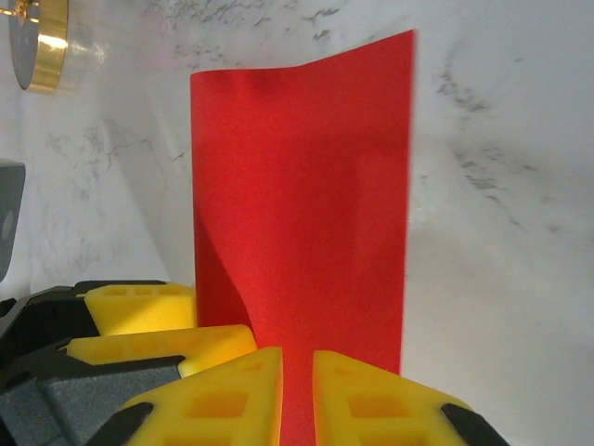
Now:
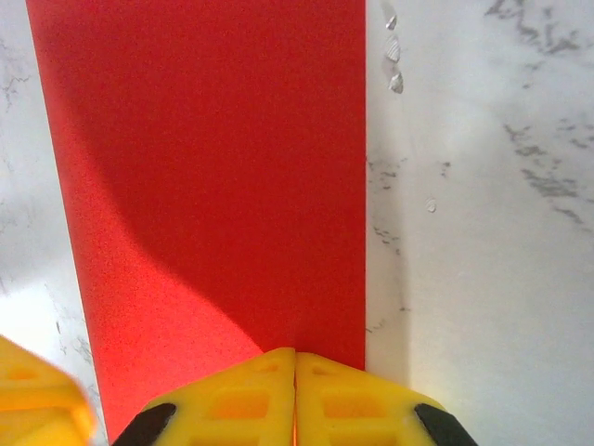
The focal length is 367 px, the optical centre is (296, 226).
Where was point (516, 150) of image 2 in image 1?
[461, 165]
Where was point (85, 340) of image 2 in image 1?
hidden
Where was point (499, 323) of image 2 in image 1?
[464, 275]
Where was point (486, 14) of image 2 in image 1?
[437, 92]
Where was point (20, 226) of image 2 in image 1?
[102, 263]
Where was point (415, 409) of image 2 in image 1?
on the gripper
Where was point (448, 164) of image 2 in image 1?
[425, 177]
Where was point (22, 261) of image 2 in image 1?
hidden
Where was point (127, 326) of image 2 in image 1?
hidden
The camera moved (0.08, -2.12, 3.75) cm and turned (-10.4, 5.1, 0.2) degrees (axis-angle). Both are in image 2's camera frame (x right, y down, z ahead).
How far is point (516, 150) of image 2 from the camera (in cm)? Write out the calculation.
Match in image 1: (461, 165)
Lens distortion: small
With the camera's turn undone = (461, 165) rotated by (10.4, -5.1, -0.2) degrees = (430, 97)
Shift in x = 430 - 516 = -86 px
Pixels from centre = 430 - 296 = 134 px
Depth = (focal length * move right - pixels from centre * move ahead) / shift = (367 * 0.08 - 134 * 3.75) / (-86) = (29.36 - 502.5) / (-86) = -473.14 / (-86) = 5.5 cm
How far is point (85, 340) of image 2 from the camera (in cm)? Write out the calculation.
Match in image 1: hidden, so can't triangulate
Depth by eye ~ 19.7 cm
